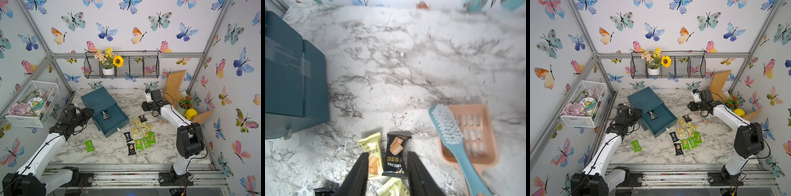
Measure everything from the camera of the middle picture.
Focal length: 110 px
Q1. How much more must the gripper move forward for its fingers to be level with the pink dustpan near column 472, row 132 (centimetres)?
A1. Estimated 9.9cm.

Q2. How much more must the gripper move forward for its fingers to be level with the black packet near column 395, row 152 (centimetres)?
A2. Estimated 8.4cm.

Q3. How much more must the gripper move forward for its fingers to be level with the teal brush near column 446, row 125 (centimetres)?
A3. Estimated 8.9cm.

Q4. My fingers vs the black packet near column 395, row 152: how far apart, left to right (centimetres)?
A4. Probably 1.9cm to the right.

